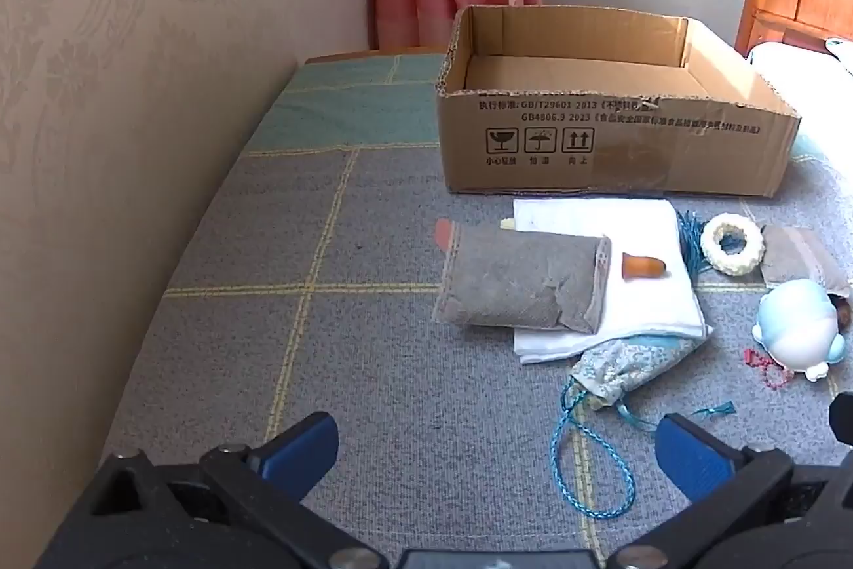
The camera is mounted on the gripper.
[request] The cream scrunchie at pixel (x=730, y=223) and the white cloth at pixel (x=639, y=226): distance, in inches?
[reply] 2.8
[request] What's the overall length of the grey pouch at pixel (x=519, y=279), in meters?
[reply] 0.082
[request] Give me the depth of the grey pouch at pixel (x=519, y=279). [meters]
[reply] 0.241
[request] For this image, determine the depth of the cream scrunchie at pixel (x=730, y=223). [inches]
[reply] 11.4
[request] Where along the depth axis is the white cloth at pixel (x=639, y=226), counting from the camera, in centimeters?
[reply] 27.2
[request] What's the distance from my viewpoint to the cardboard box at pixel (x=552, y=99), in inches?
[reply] 10.7
